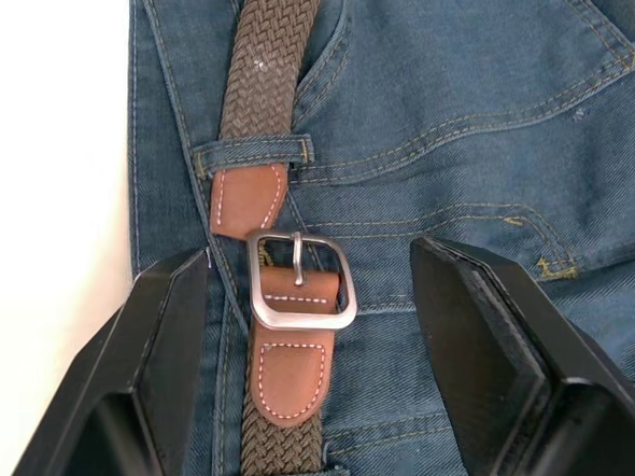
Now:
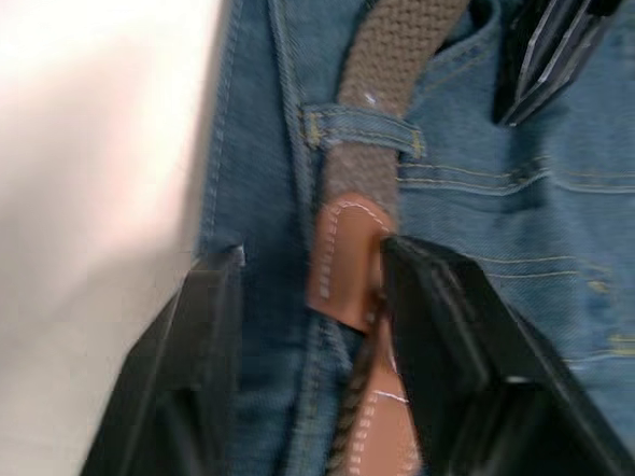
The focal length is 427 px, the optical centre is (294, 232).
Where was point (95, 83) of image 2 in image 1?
[79, 92]
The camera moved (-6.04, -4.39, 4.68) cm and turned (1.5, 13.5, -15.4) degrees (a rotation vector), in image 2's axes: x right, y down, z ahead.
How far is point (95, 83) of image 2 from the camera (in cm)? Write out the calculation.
Same point in image 1: (79, 92)
Lens distortion: small
Corrected for the turn = (79, 92) rotated by (-1.5, -13.5, 15.4) degrees = (-8, 10)
Parallax in x = -8 - 95 = -103 px
Pixels from centre = -8 - 294 = -302 px
Depth = (focal length * move right - pixels from centre * move ahead) / parallax = (427 * (-6.04) - (-302) * 4.68) / (-103) = (-2579.08 - (-1413.36)) / (-103) = -1165.72 / (-103) = 11.3 cm
